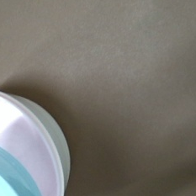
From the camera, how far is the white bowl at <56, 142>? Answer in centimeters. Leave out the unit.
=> 23.4
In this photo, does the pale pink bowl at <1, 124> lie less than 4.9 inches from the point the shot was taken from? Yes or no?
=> No.
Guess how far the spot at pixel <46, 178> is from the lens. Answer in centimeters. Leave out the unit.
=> 24.1
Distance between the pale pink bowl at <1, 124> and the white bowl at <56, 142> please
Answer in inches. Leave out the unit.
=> 1.9
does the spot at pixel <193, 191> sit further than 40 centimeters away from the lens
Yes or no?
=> No.
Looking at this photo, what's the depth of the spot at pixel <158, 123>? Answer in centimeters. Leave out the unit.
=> 22.6
